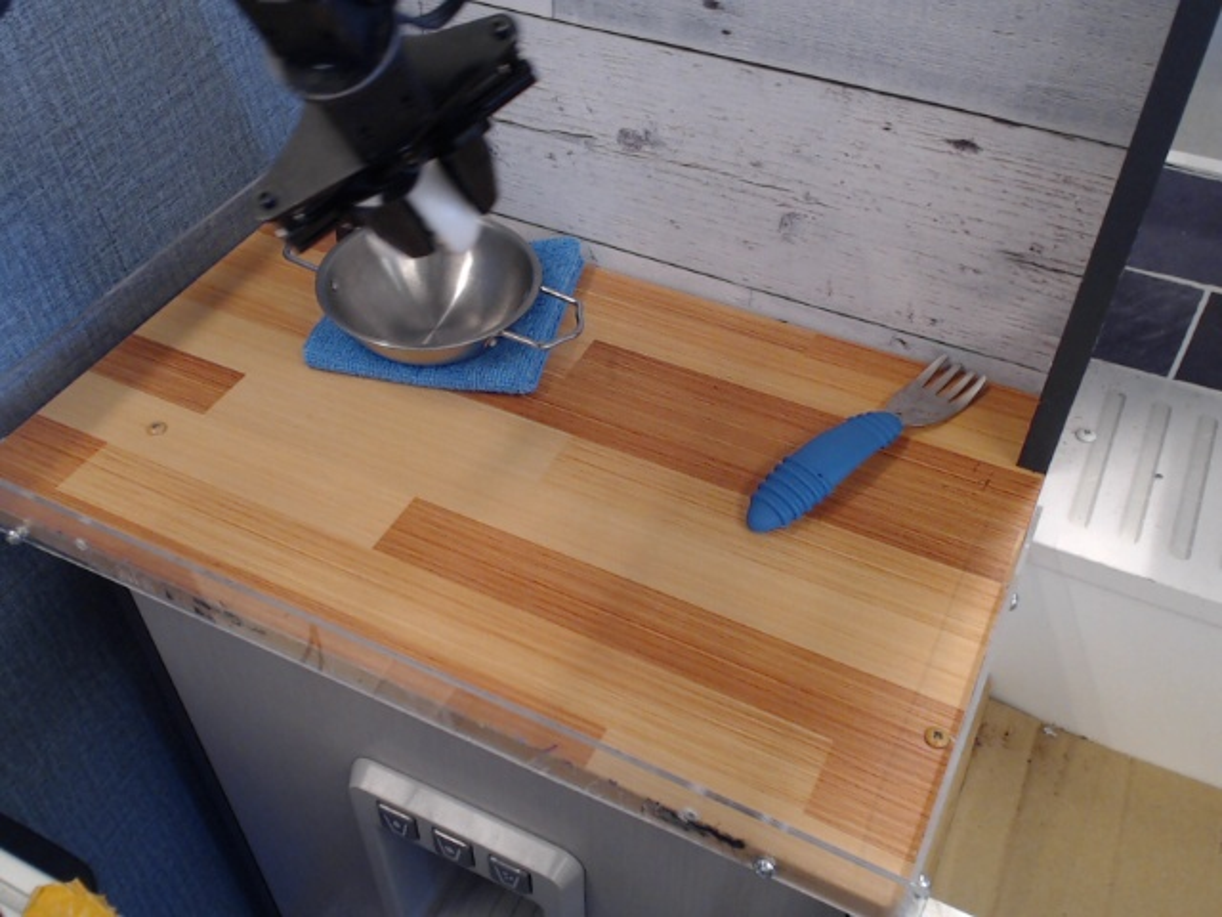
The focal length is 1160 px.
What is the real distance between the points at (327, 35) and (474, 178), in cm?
10.1
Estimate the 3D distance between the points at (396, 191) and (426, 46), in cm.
4.8
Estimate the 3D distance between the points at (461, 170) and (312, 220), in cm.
5.3
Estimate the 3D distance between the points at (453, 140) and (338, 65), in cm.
6.6
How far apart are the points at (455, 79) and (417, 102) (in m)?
0.02
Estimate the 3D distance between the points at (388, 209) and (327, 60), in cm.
7.2
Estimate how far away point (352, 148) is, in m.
0.37
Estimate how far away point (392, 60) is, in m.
0.33
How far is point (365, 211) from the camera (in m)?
0.39
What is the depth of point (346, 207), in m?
0.39
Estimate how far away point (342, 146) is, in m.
0.37
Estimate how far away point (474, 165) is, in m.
0.40
